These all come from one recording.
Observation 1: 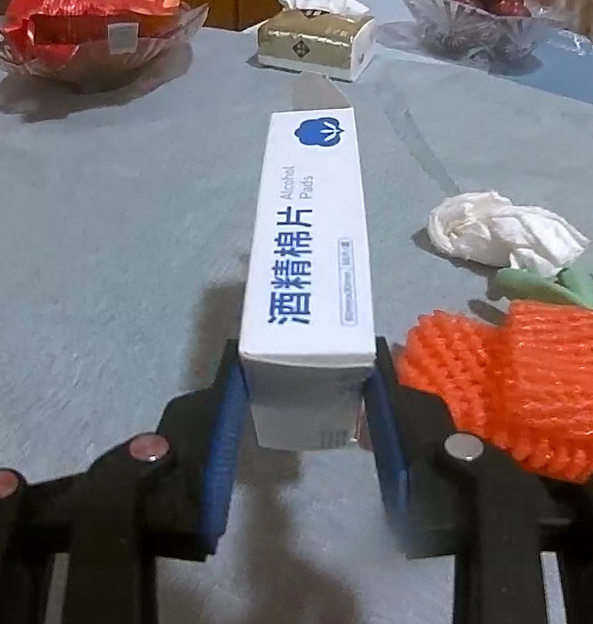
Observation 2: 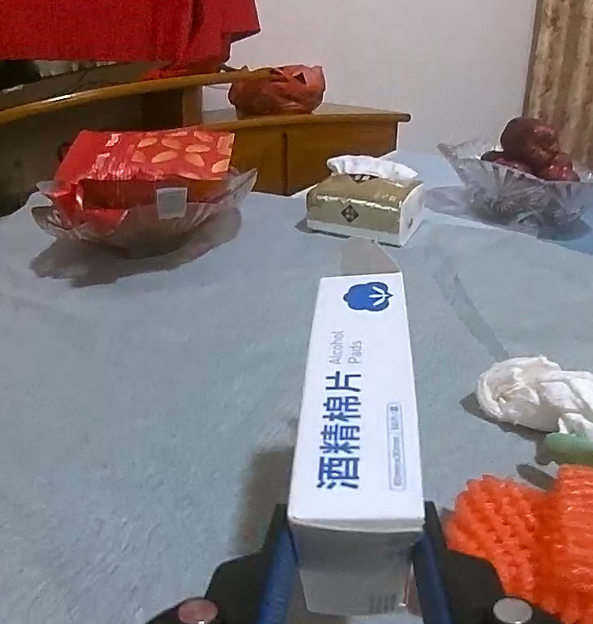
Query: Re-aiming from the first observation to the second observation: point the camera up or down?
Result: Up
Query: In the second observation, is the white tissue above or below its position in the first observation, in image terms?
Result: Below
